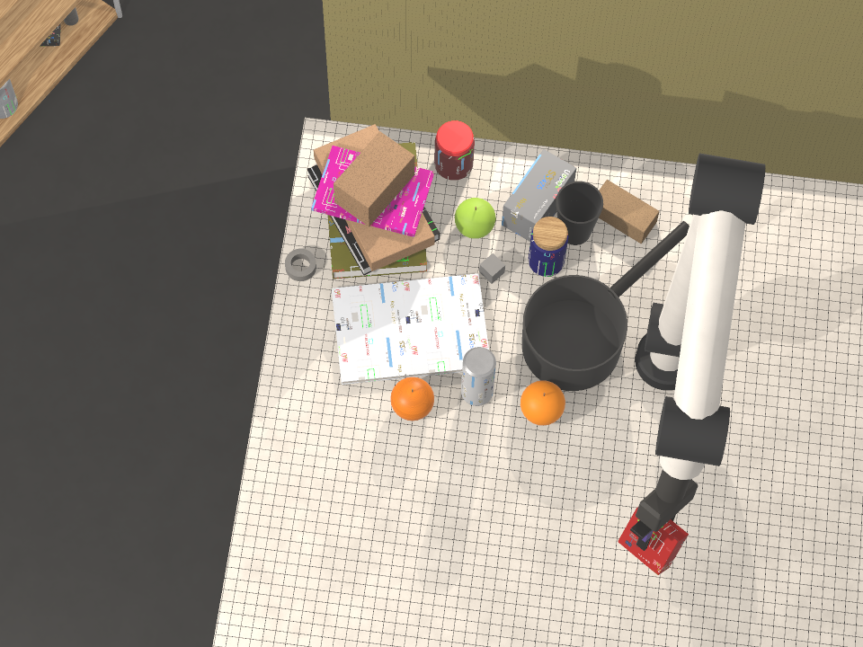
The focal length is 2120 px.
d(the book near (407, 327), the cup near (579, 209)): 0.36 metres
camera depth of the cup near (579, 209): 3.60 metres
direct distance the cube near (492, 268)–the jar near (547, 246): 0.12 metres
